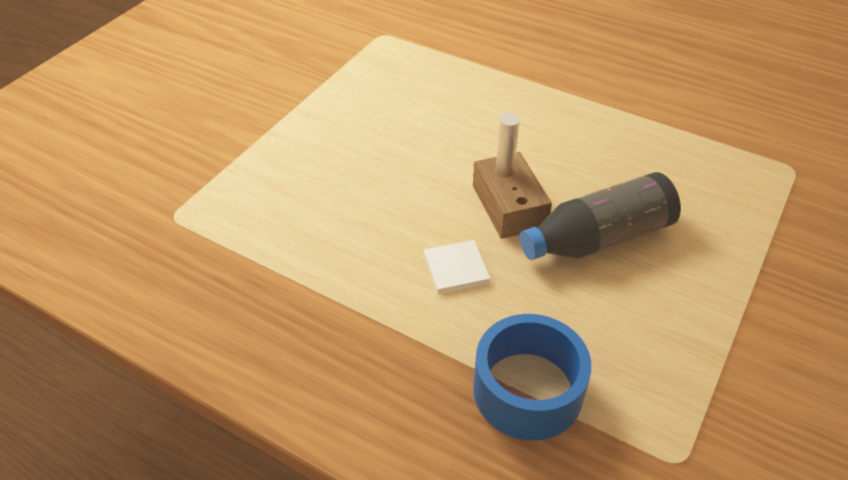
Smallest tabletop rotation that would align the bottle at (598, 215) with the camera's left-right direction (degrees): 24
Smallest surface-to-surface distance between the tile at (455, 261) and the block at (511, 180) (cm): 3.0
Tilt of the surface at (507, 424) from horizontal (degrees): 90
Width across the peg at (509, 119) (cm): 2.0
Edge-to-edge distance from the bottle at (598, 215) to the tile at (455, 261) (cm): 4.0
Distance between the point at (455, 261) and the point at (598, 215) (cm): 14.5
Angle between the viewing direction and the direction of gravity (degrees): 43
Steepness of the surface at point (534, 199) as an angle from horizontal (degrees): 0
